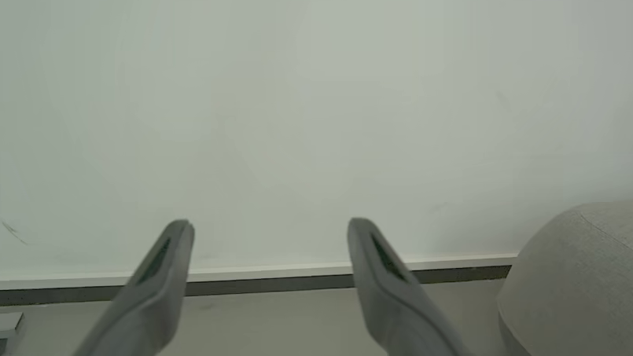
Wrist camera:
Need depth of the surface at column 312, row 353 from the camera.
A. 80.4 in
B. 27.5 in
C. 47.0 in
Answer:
B. 27.5 in
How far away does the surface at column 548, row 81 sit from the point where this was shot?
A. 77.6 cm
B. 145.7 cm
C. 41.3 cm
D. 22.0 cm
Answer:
A. 77.6 cm
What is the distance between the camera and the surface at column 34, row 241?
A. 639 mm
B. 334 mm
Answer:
A. 639 mm
